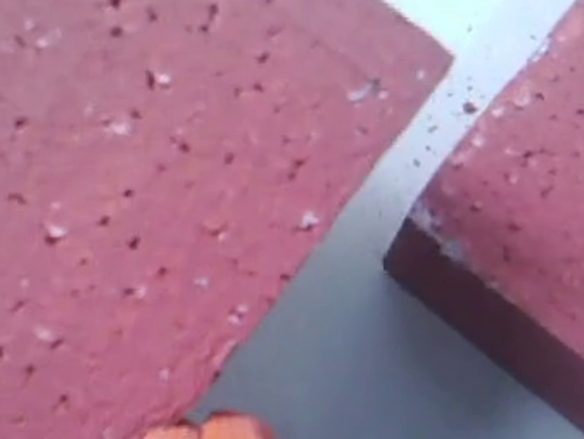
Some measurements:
Input: i need the depth for point (488, 215)
Measure in cm. Just the number.
Output: 17.2
Input: How far do you reckon point (436, 230) is from point (488, 215), in cm? Just the number.
Output: 1.0
Input: Tell me the distance between the camera and point (422, 391). Measure in cm. Just the number.
Output: 20.7
Input: Which is closer to the camera if you compare point (436, 230) and point (123, 215)?
Output: point (123, 215)
Input: depth from camera for point (18, 149)
Measure in cm. Just the number.
Output: 12.6
Input: Let me know whether point (49, 225) is farther from the camera than 20 cm. Reply YES or NO.
Output: NO.
Input: How far off is point (209, 215) from whoever took this picture, in cm? Just the number.
Output: 12.8
